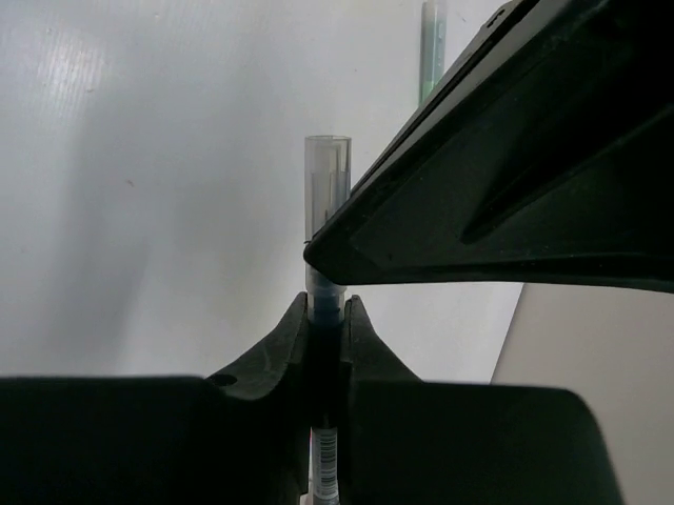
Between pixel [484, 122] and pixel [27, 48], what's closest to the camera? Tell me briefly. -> Of pixel [484, 122] and pixel [27, 48], the shallower in depth is pixel [484, 122].
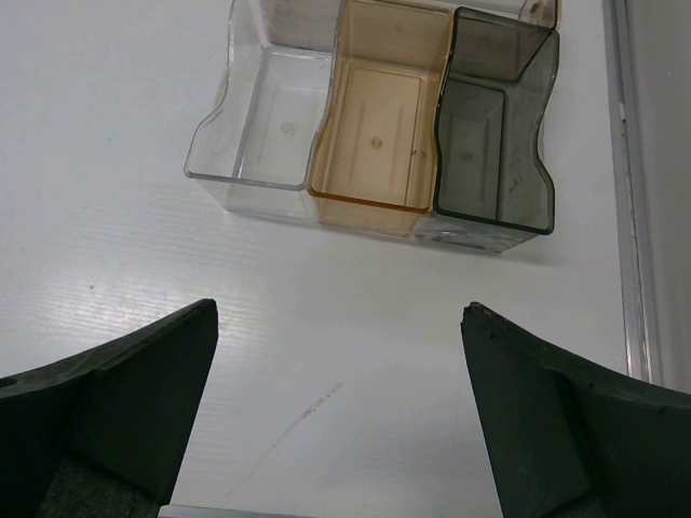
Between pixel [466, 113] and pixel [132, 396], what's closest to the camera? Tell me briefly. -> Of pixel [466, 113] and pixel [132, 396], the shallower in depth is pixel [132, 396].
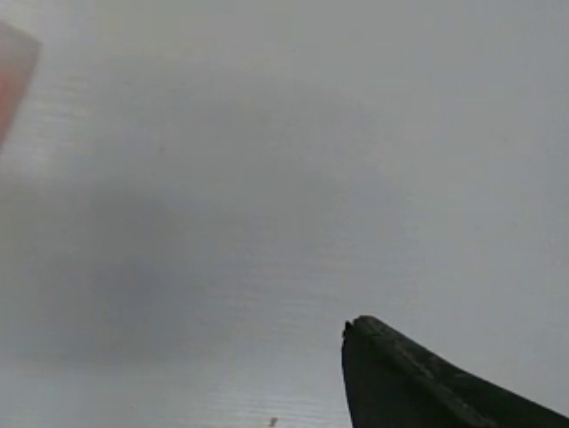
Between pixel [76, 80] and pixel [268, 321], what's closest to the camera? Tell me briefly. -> Of pixel [76, 80] and pixel [268, 321], the shallower in depth is pixel [76, 80].
